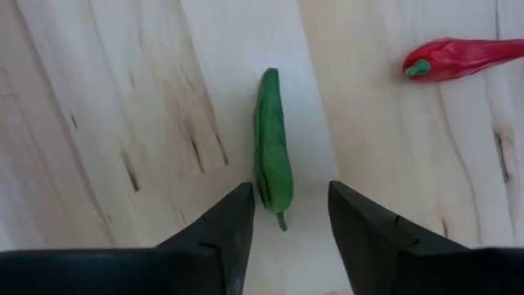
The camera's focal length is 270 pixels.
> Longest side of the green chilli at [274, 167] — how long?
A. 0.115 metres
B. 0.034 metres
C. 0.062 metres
C
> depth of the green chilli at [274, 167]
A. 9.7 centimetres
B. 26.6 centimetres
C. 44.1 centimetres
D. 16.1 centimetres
A
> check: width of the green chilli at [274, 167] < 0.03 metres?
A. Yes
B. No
A
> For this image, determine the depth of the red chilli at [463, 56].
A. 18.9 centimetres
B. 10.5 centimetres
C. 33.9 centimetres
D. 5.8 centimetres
B
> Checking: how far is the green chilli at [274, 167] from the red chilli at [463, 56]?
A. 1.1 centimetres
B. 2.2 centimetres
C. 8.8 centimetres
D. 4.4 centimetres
C
